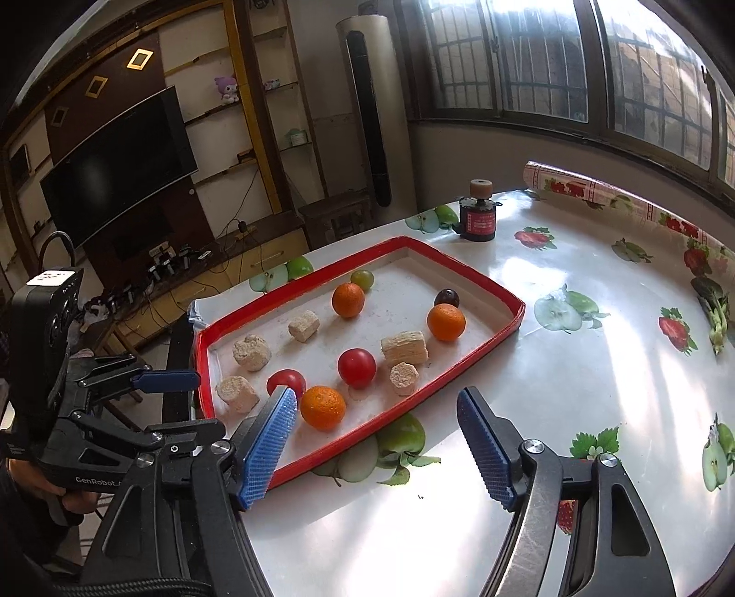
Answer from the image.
Q: Which is at less depth: the spot at (335, 399) or the spot at (313, 457)?
[A] the spot at (313, 457)
[B] the spot at (335, 399)
A: A
Q: Which is at less depth: the spot at (326, 80) or the spot at (430, 470)?
[A] the spot at (430, 470)
[B] the spot at (326, 80)
A: A
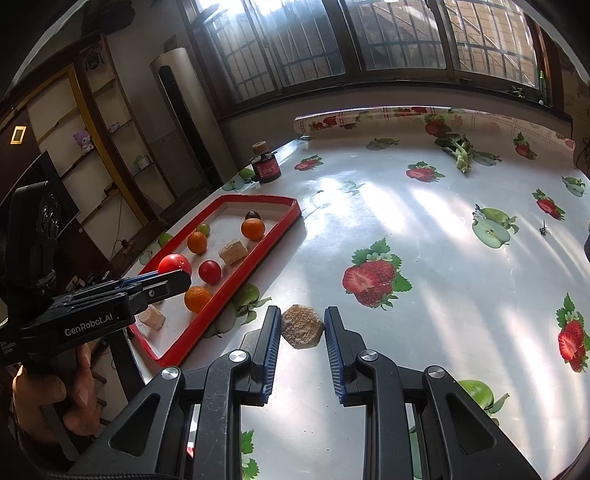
Q: Which is at less depth: the spot at (325, 276) or the spot at (351, 176)?
[A] the spot at (351, 176)
[B] the spot at (325, 276)
A: B
Q: Which is at less depth: the spot at (221, 147) or the spot at (262, 176)?
[A] the spot at (262, 176)
[B] the spot at (221, 147)
A: A
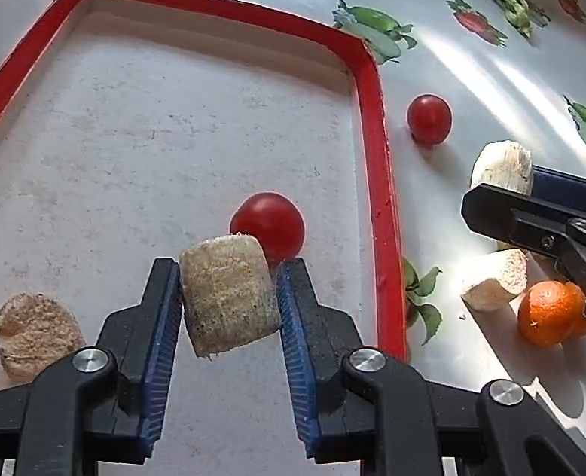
Q: Which is at less depth: the spot at (66, 422) or the spot at (154, 104)?
[A] the spot at (154, 104)
[B] the spot at (66, 422)
A: B
